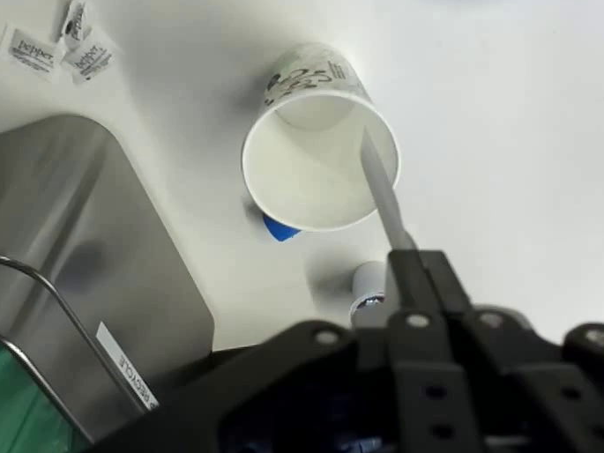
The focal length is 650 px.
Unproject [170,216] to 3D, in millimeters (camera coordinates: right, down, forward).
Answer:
(-105, -8, 514)

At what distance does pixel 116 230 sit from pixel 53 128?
0.085m

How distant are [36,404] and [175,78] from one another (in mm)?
259

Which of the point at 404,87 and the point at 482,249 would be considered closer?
the point at 404,87

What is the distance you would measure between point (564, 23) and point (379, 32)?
124mm

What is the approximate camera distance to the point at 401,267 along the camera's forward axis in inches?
6.12

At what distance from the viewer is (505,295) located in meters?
0.566

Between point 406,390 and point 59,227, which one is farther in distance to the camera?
point 59,227

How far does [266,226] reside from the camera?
1.713 ft

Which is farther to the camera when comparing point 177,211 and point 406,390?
point 177,211

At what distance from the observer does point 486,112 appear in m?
0.469

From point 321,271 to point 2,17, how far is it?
30.3cm

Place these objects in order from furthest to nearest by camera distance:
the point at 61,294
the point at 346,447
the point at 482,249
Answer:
the point at 482,249 > the point at 61,294 > the point at 346,447

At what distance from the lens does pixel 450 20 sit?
43.2 centimetres

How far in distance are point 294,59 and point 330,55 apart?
2.5 cm

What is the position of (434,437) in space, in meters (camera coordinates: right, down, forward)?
(0.018, 0.029, 0.087)

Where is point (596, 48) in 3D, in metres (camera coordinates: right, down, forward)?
(0.201, -0.122, 0.444)

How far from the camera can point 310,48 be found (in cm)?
42.6

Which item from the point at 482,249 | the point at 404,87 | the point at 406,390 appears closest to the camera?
the point at 406,390

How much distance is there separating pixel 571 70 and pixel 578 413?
1.355 feet

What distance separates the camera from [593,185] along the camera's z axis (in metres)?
0.506

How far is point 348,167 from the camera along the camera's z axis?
1.404ft

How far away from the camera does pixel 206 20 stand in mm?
429
